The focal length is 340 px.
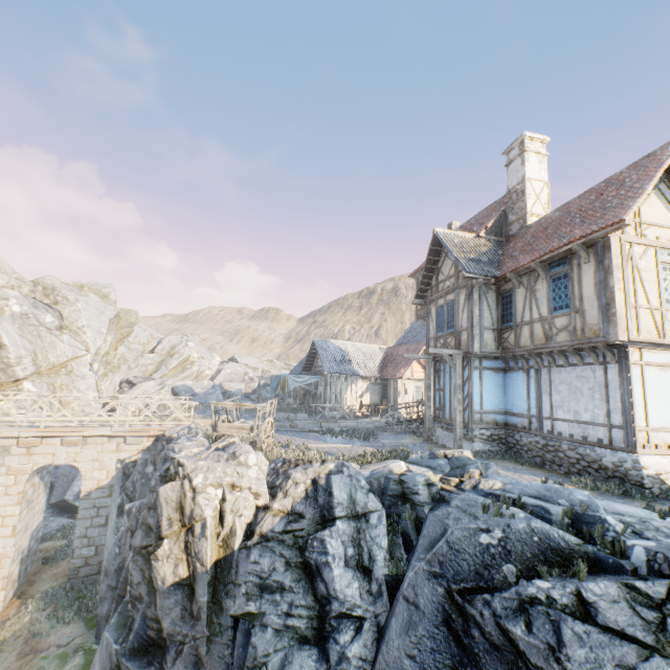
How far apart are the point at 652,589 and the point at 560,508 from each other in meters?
1.82

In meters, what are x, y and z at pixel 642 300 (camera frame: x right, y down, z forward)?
(8.65, -0.96, 9.43)

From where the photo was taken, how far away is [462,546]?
613 centimetres

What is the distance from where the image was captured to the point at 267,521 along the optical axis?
753 centimetres

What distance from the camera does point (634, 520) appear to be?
5637mm

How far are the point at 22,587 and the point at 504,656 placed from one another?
61.9ft

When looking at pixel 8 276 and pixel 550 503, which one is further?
pixel 8 276

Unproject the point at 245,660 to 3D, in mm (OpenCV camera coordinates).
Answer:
(-1685, 6118, 6305)

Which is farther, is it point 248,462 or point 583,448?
point 583,448

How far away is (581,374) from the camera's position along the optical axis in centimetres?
1059

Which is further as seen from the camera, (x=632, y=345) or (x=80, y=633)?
(x=80, y=633)

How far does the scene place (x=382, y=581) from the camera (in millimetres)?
6805

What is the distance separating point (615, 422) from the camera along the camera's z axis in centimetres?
947

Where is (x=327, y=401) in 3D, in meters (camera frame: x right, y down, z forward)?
(-0.63, 5.31, 26.75)

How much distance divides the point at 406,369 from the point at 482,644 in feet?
71.0

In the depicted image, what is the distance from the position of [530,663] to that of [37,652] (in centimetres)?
1454

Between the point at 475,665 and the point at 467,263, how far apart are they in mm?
12253

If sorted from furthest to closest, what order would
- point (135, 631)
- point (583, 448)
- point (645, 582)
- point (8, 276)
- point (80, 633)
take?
point (8, 276) > point (80, 633) > point (583, 448) > point (135, 631) > point (645, 582)

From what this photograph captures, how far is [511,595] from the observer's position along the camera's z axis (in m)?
5.28

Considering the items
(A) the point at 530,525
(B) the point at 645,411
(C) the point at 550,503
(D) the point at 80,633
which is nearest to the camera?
(A) the point at 530,525

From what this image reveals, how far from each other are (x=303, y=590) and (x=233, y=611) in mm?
1360

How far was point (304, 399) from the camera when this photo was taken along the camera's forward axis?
29.4 meters

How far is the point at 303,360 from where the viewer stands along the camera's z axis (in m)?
35.8
